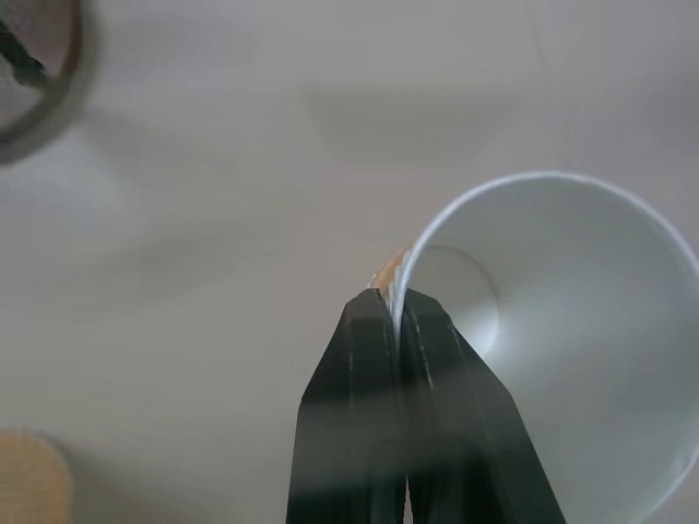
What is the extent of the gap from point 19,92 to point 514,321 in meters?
0.194

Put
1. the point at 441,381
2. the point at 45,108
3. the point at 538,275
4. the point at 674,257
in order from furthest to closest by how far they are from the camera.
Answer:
the point at 45,108
the point at 538,275
the point at 674,257
the point at 441,381

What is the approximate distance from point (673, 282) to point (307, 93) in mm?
158

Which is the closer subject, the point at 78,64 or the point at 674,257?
the point at 674,257

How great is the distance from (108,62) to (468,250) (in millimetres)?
155

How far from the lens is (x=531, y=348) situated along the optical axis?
13.4cm

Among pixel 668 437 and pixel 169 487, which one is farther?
pixel 169 487

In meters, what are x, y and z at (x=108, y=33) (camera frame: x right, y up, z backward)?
(-0.093, 0.091, -0.168)

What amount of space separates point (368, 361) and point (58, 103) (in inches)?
6.48

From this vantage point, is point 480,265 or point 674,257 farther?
point 480,265

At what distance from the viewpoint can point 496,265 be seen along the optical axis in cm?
13.9

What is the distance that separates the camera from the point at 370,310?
79mm

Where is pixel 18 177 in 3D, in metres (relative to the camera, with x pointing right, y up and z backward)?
(-0.120, 0.032, -0.157)

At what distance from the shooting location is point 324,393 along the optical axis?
6.4 centimetres

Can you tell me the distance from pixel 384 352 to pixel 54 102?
0.166 m

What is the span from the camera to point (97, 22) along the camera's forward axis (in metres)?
0.167

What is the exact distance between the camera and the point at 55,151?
161 mm

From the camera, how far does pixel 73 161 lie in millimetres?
163

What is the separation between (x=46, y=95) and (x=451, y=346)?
175 millimetres

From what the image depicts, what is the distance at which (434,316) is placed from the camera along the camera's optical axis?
7.5 centimetres

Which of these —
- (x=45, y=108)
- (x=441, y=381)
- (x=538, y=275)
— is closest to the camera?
(x=441, y=381)

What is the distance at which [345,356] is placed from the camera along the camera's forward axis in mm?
68

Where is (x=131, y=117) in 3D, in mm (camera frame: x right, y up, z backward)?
(-84, 58, -170)
